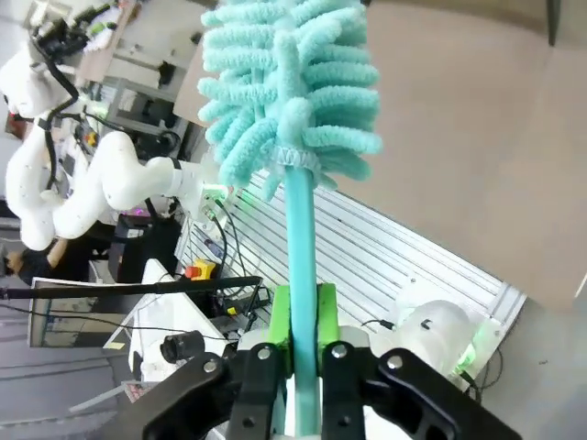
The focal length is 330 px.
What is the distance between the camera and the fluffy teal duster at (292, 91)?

Approx. 10.2 centimetres

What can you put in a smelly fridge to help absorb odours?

An open box of baking soda

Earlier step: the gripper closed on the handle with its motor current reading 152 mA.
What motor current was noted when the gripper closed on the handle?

The motor current was 152 mA.

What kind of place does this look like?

A robotics lab or workshop

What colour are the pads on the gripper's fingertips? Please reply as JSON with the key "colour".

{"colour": "green"}

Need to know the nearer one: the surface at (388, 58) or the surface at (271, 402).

The surface at (271, 402)

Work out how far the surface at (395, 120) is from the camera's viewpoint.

Approx. 55.7 centimetres

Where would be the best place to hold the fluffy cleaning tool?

By its smooth handle

